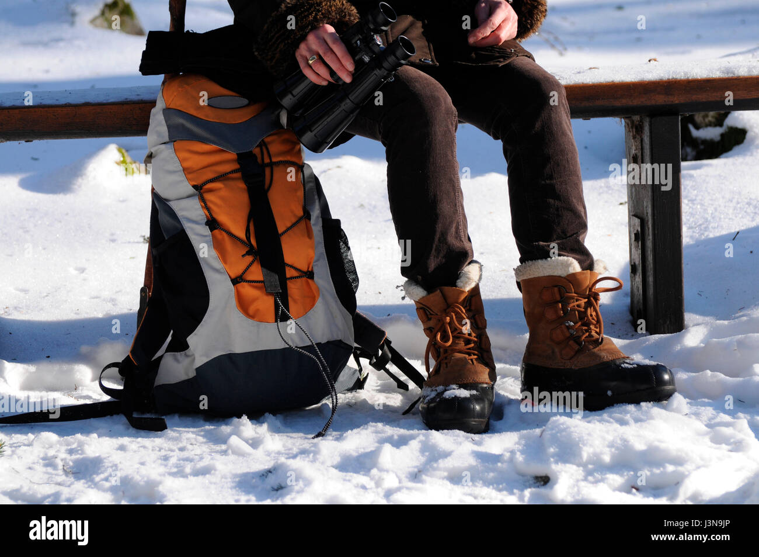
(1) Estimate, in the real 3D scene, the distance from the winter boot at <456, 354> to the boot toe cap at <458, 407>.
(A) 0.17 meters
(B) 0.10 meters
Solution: B
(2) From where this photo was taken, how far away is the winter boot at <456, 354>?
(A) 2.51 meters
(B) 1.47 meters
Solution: B
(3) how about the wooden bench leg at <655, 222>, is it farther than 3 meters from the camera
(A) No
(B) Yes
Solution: A
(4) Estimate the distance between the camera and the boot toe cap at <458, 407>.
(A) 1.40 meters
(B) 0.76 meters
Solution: A
